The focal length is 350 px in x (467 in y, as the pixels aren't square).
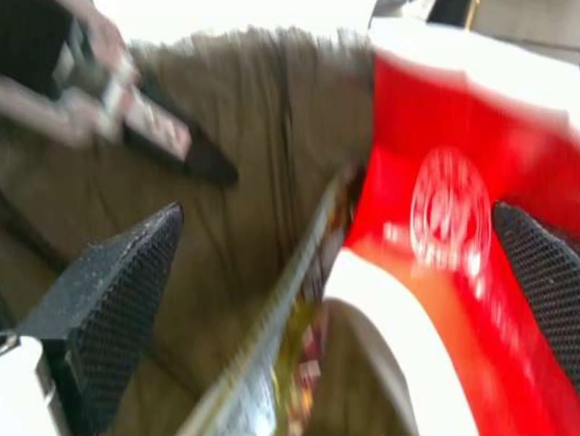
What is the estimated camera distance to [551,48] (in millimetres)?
913

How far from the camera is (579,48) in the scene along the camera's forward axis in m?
0.862

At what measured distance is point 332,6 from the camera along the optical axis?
71.1cm

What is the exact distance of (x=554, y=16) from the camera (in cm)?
90.3

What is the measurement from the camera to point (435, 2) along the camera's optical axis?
1.103m

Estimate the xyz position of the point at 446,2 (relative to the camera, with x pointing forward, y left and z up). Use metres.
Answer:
(1.100, -0.509, 0.528)

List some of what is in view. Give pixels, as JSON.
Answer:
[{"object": "cup", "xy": [451, 212]}]

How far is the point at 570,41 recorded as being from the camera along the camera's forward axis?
876 millimetres

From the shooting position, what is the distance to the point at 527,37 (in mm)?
957

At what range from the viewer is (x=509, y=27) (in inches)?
39.13
